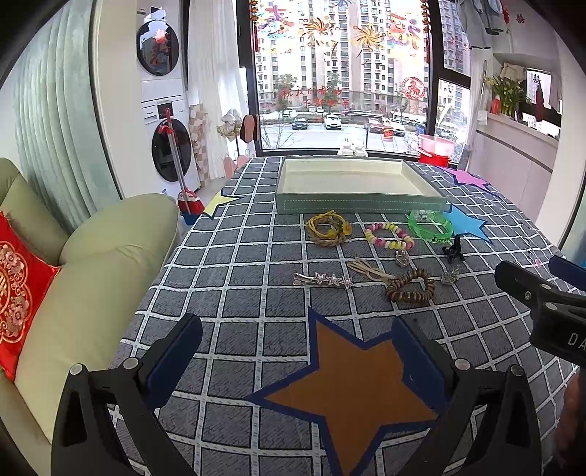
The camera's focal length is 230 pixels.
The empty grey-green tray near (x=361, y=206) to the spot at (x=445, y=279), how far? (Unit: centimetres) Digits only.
17.0
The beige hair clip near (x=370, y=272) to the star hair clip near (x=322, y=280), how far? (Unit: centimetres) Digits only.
5.6
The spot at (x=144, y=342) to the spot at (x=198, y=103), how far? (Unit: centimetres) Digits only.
212.9
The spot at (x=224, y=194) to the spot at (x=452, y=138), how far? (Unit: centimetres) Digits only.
244.7
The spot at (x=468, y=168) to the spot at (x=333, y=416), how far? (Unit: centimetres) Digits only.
253.6
